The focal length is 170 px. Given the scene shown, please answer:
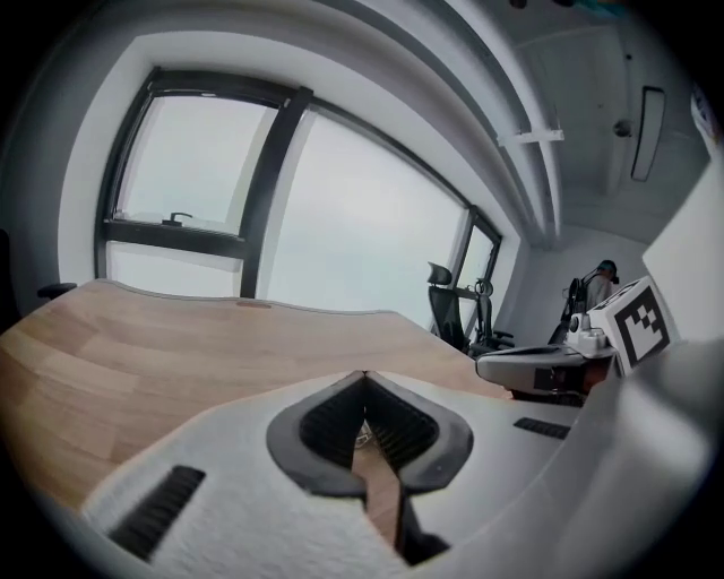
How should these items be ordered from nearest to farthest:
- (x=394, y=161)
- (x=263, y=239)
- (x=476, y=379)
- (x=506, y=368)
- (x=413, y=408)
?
(x=413, y=408) < (x=506, y=368) < (x=476, y=379) < (x=263, y=239) < (x=394, y=161)

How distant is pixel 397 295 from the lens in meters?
1.378

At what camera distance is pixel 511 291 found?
2024 mm

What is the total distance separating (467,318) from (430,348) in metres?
2.096

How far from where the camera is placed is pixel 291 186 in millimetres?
790

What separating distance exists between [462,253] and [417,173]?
860mm

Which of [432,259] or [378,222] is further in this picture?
[432,259]

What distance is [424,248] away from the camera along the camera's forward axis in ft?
4.505

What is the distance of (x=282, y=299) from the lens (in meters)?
0.954

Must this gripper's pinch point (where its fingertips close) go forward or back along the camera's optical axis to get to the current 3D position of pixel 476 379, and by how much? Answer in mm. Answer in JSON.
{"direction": "forward", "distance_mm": 304}

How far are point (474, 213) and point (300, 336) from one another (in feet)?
6.058

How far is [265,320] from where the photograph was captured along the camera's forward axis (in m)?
0.461

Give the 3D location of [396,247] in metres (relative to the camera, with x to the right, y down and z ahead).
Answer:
(0.255, -0.303, 1.230)

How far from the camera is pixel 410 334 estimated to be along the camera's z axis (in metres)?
0.652

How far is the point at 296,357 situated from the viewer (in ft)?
1.152

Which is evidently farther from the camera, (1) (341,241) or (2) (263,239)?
(1) (341,241)

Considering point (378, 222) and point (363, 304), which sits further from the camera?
point (363, 304)

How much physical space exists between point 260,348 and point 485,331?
1605 millimetres

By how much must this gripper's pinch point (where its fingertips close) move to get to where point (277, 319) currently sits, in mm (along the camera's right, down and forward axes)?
(-268, 44, 382)

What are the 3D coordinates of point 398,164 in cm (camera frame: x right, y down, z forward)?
(25.7, -86.7, 103.2)

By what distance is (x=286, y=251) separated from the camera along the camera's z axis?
890mm

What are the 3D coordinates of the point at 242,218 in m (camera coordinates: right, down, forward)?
(-0.546, -0.317, 0.658)

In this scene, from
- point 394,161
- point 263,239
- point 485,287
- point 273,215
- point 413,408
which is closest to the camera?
point 413,408

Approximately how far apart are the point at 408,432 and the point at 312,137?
3.847ft

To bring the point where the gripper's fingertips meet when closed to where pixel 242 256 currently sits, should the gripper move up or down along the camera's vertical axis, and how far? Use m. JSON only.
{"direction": "up", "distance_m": 0.204}

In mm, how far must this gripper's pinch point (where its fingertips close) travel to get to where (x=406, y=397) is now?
40

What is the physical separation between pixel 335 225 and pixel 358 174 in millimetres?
353
